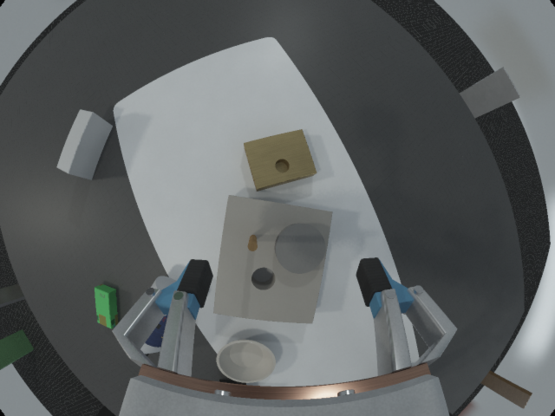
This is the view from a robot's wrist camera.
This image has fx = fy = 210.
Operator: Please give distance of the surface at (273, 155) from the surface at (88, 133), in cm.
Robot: 23.1
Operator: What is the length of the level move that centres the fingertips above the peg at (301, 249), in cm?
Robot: 2.8
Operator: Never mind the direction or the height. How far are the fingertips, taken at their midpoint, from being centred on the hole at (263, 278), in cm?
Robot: 3.4
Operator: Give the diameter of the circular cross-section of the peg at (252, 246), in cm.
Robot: 0.7
